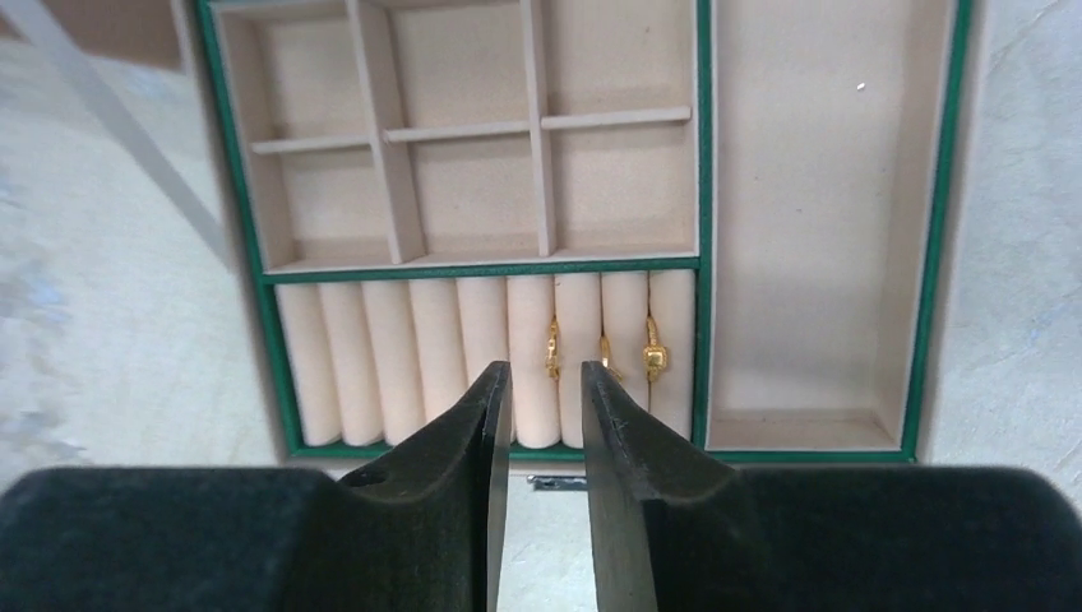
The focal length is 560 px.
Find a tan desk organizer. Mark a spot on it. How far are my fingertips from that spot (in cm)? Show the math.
Where the fingertips would meet: pixel (545, 371), depth ≈ 15.0 cm
Tan desk organizer: pixel (591, 165), depth ≈ 17.8 cm
Ahead = object depth - fingertip depth = 17.8 - 15.0 = 2.8 cm
Right of the fingertips ≈ 1.4 cm
Down from the fingertips ≈ -6.3 cm
Straight-line distance = sqrt(ahead^2 + right^2 + down^2) = sqrt(2.8^2 + 1.4^2 + (-6.3)^2) = 7.0 cm
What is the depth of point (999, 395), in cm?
22.4
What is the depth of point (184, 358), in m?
0.267
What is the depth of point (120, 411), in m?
0.281
